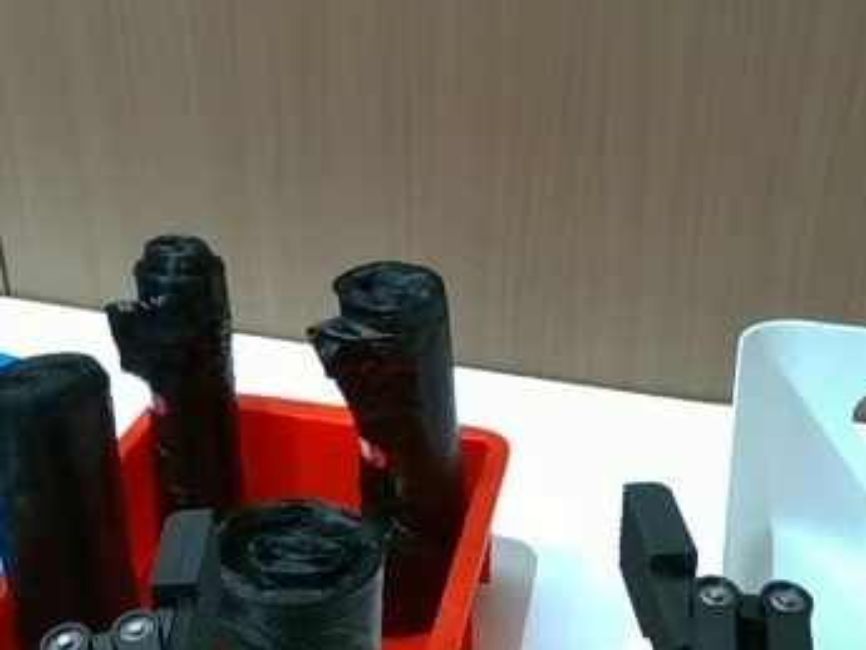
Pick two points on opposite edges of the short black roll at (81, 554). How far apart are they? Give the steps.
Actual size ≈ 4.1 cm
Opposite edges: (3, 565), (128, 549)
Size in pixels = √((128 - 3)² + (565 - 549)²) = 126 px
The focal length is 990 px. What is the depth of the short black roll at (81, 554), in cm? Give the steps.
Depth = focal length × actual size / size in pixels = 990 × 4.1 / 126 = 32.2 cm
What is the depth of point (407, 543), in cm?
41.9
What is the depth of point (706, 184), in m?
0.567
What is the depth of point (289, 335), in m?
0.694
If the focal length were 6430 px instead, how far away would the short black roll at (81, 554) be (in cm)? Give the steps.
Depth = focal length × actual size / size in pixels = 6430 × 4.1 / 126 = 209.2 cm
